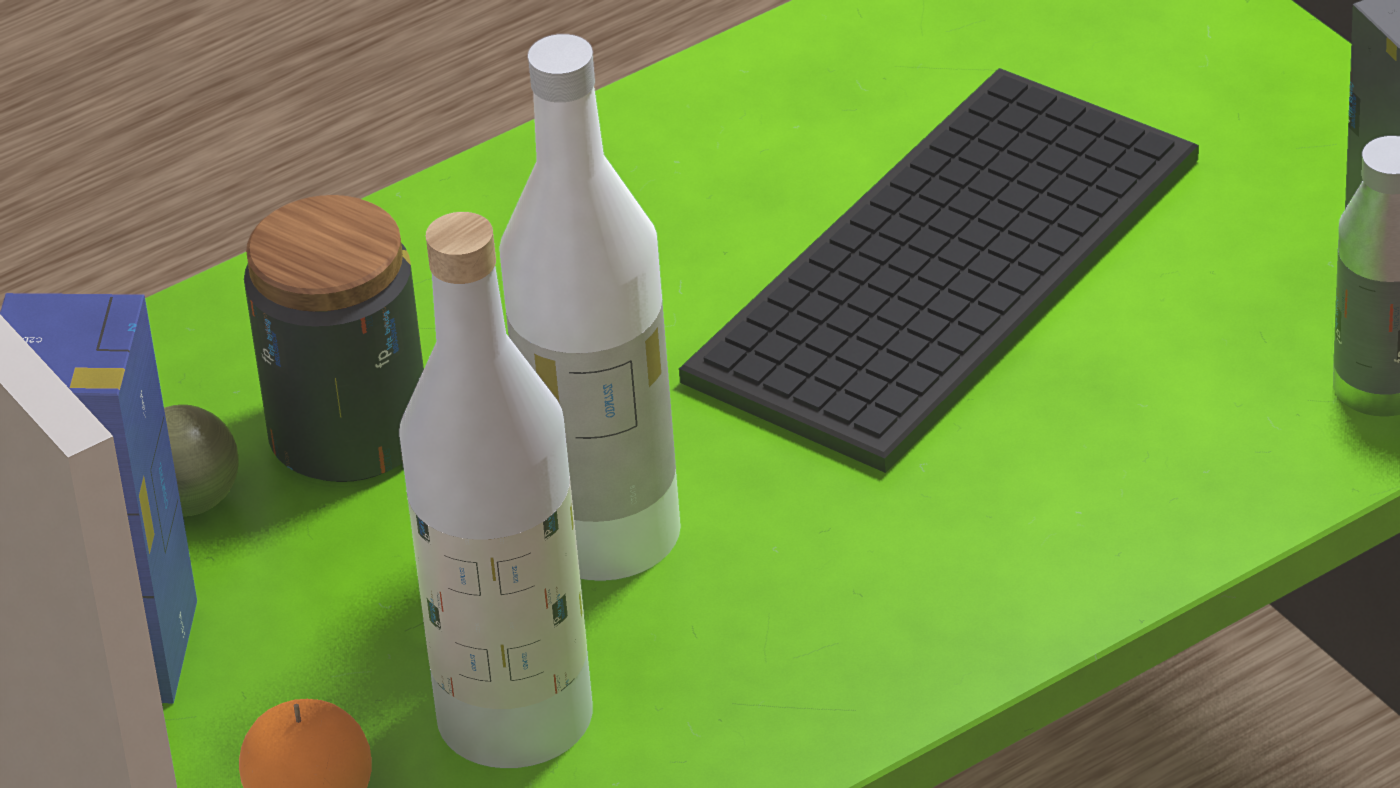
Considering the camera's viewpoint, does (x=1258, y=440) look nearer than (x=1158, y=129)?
Yes

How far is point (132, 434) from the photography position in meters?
2.286

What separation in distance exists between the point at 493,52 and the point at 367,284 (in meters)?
1.443

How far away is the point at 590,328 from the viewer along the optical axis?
7.635 feet

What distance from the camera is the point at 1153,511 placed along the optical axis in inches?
96.49

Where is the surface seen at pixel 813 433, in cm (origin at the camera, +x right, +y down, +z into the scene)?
(5.8, 2.0, 249.8)

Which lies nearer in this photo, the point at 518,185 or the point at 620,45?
the point at 518,185

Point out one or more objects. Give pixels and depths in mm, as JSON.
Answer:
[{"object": "jar", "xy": [333, 335], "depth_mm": 2429}, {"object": "keyboard", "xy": [939, 268], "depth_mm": 2577}]

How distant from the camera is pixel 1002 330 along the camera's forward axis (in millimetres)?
2541

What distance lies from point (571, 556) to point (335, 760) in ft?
0.479

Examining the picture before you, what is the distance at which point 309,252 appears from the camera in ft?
7.997

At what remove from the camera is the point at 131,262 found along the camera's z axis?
367.8 centimetres

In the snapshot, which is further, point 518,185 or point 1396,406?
point 518,185

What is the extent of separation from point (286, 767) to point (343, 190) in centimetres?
148.7

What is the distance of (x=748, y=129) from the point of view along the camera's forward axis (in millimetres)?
2702

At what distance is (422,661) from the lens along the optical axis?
94.47 inches

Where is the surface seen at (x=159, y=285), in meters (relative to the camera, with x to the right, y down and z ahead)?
(-0.405, -0.081, 3.655)

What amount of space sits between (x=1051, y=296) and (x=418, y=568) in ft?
1.448
